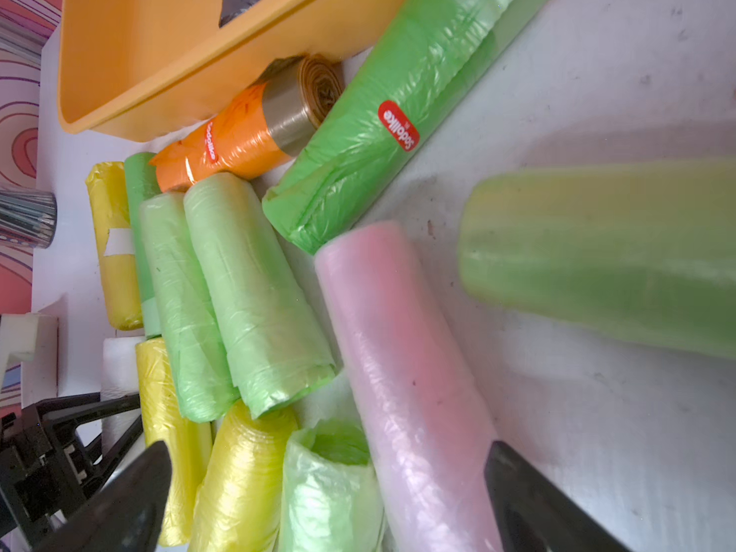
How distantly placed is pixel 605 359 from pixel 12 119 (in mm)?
883

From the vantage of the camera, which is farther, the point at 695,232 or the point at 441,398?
the point at 441,398

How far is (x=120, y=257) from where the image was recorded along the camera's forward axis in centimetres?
27.1

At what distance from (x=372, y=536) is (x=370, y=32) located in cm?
23.0

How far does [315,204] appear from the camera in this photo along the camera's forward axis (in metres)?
0.159

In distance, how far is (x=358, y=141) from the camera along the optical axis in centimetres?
15.3

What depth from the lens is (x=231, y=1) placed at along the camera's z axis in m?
0.197

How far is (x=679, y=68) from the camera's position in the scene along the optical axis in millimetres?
135

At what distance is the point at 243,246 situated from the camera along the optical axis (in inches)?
7.50

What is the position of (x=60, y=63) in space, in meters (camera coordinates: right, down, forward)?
(-0.281, -0.182, 0.270)

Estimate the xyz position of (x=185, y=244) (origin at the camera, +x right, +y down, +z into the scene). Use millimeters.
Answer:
(-124, -20, 213)

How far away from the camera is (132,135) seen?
0.277m

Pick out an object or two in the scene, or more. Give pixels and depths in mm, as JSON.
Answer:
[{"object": "pink roll", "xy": [409, 375], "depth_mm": 133}]

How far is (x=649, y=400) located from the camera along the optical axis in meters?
0.137

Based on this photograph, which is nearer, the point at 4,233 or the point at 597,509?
the point at 597,509

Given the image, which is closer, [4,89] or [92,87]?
[92,87]

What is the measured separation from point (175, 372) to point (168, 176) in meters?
0.132

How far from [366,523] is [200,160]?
0.217 meters
